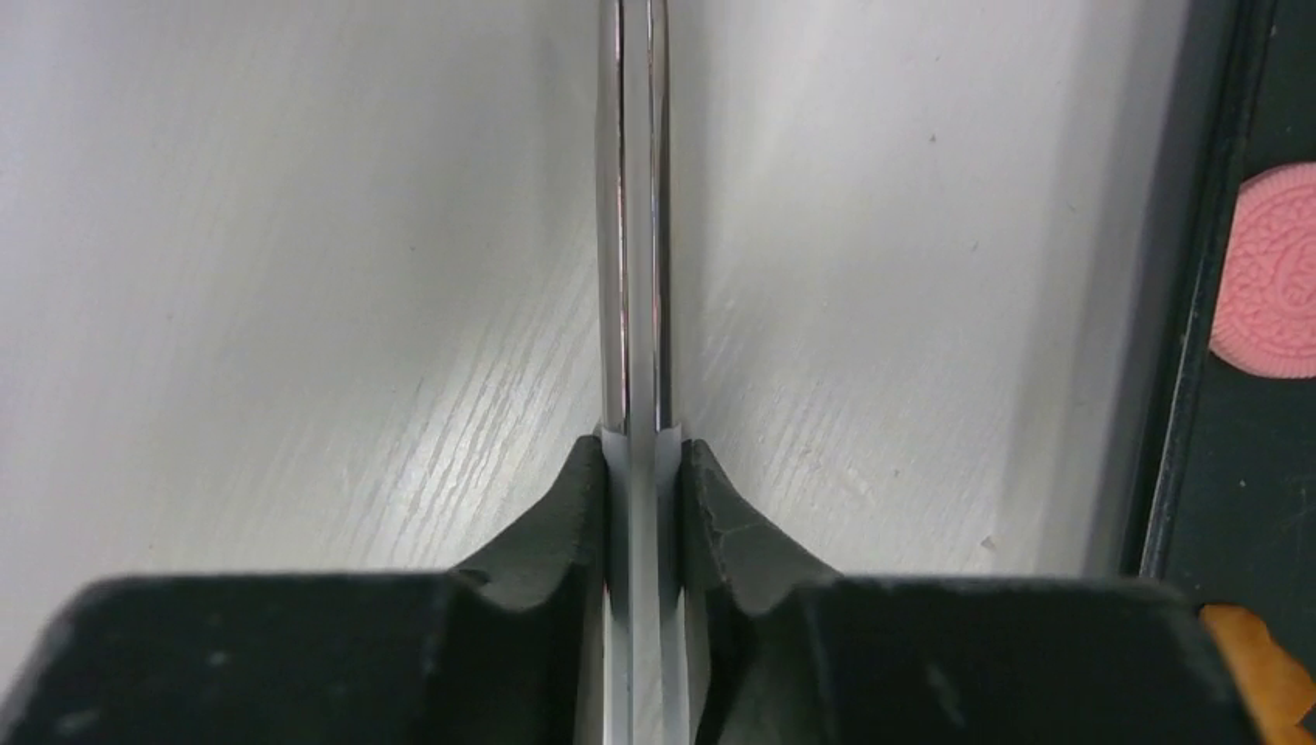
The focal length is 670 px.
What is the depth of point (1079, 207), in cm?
14.5
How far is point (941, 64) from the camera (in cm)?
14.3
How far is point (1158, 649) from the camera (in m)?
0.032
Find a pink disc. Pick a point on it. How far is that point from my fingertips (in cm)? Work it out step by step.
Where the fingertips would meet: pixel (647, 450), depth ≈ 15.0 cm
Pink disc: pixel (1264, 332), depth ≈ 14.1 cm
Ahead = object depth - fingertip depth = 14.1 - 15.0 = -0.9 cm
Right of the fingertips ≈ 13.1 cm
Down from the fingertips ≈ -2.6 cm
Distance = √(ahead² + right² + down²) = √((-0.9)² + 13.1² + (-2.6)²) = 13.4 cm
